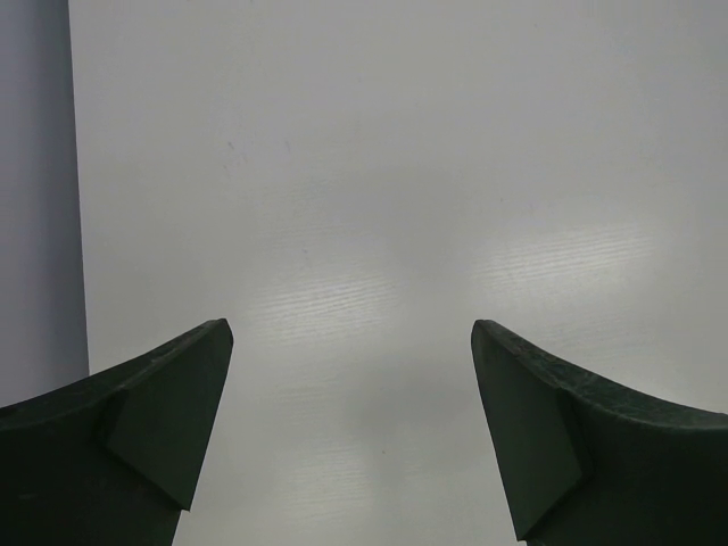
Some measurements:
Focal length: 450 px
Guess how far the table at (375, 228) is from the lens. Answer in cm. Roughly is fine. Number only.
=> 42
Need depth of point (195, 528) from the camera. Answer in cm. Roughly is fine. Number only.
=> 38
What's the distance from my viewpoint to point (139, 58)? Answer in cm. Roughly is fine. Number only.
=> 45
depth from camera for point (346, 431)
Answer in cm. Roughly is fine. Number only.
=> 39
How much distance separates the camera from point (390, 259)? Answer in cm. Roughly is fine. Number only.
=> 41
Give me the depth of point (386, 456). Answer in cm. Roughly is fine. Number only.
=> 39
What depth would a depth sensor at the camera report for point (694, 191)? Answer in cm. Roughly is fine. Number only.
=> 42
